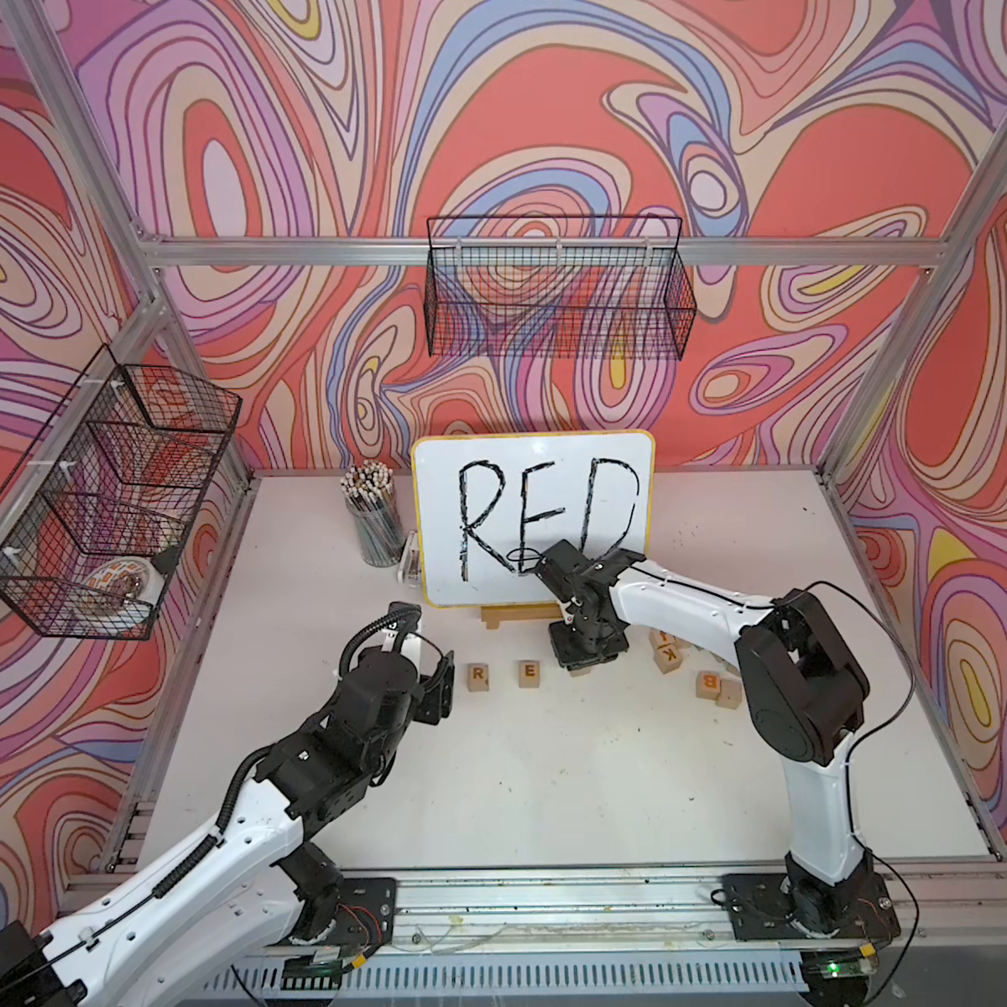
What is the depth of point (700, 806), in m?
0.832
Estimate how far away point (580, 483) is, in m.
0.895
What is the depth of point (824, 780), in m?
0.558
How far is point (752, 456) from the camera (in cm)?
125.8
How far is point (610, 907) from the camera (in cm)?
76.4
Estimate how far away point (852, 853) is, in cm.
63.3
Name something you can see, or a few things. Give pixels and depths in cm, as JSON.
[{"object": "wooden block letter R", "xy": [478, 677], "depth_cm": 91.8}, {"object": "aluminium base rail", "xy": [346, 935], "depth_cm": 72.9}, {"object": "cup of pencils", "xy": [369, 490], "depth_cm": 94.7}]
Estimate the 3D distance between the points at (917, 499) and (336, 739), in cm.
95.9
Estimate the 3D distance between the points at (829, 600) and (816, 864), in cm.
29.7
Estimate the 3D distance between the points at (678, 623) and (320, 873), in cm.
46.5
